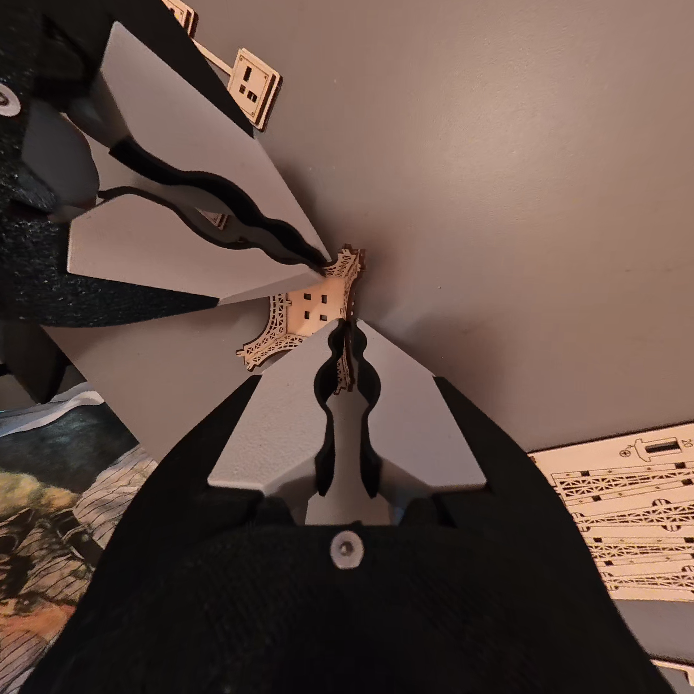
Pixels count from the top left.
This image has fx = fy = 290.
| the surface at (548, 370) compared to the surface at (57, 293), nearer | the surface at (57, 293) |
| the surface at (446, 612) compared to the surface at (111, 170), nearer | the surface at (446, 612) |
| the surface at (502, 398) compared to the surface at (3, 331), nearer | the surface at (502, 398) |
| the surface at (249, 361) camera distance | 6.8 inches |
| the surface at (249, 361) to the surface at (3, 331) dist | 18.7 inches |
| range the surface at (111, 170) to the surface at (446, 612) | 11.2 inches |
